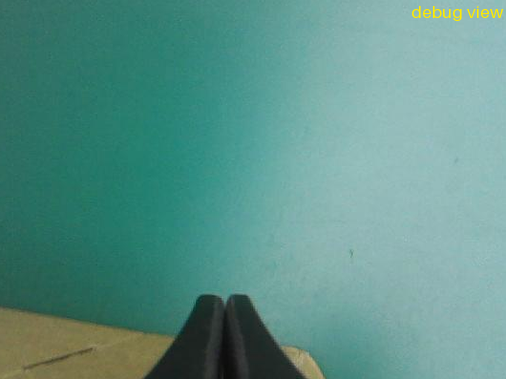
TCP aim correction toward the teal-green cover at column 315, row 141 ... 2.5 in to the right / 0.1 in up.
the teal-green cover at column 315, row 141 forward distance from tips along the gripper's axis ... 8.1 in.
